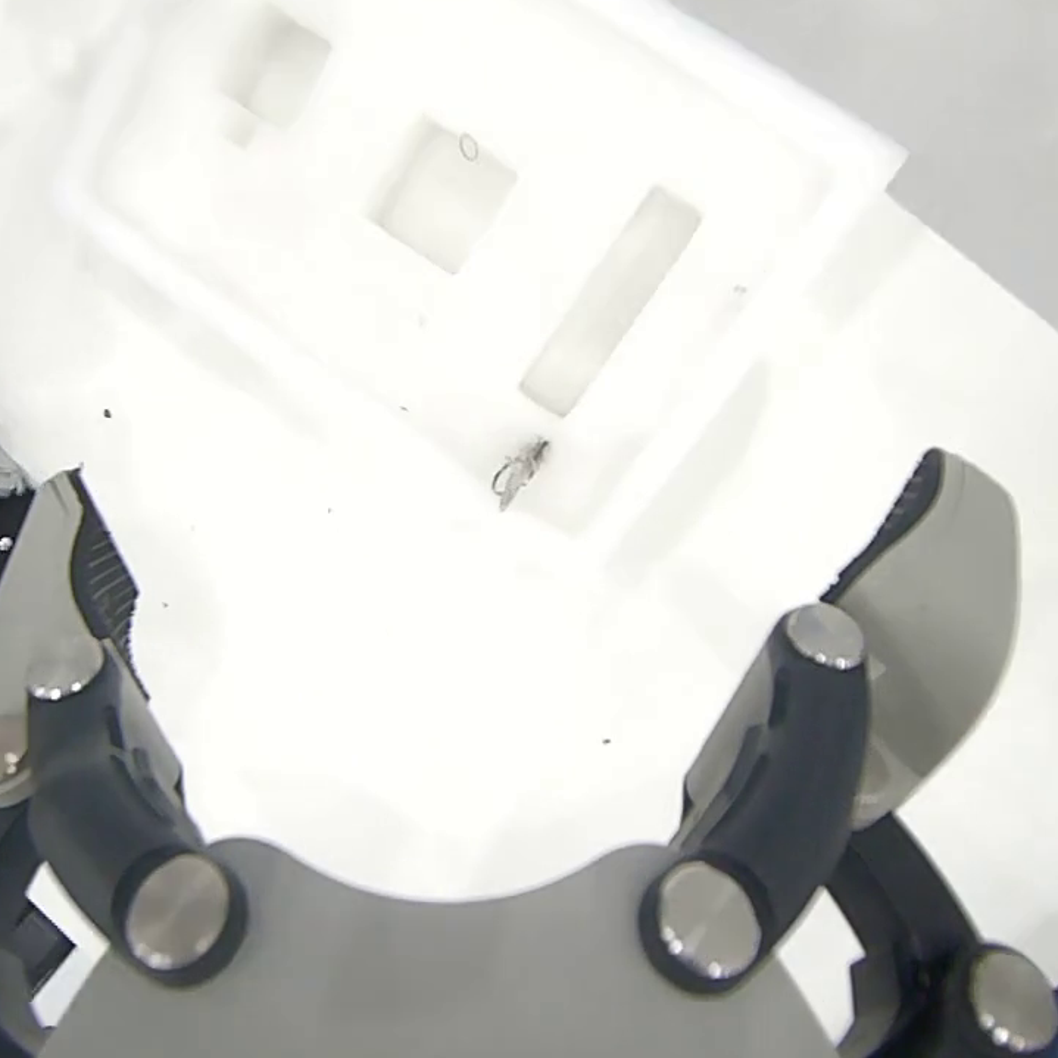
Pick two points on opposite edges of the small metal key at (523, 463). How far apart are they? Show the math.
True size ≈ 3.1 cm
Endpoints: (495, 496), (545, 439)
Apparent size = sqrt((545 - 495)^2 + (496 - 439)^2) = 76 px
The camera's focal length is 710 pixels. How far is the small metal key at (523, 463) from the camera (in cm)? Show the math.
Distance = focal length * true size / apparent size = 710 * 3.1 / 76 = 29.0 cm
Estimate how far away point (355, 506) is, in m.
0.346
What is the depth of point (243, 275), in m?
0.304
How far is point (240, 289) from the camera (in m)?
0.304
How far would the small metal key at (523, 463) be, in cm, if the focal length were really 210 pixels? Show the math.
Distance = focal length * true size / apparent size = 210 * 3.1 / 76 = 8.6 cm
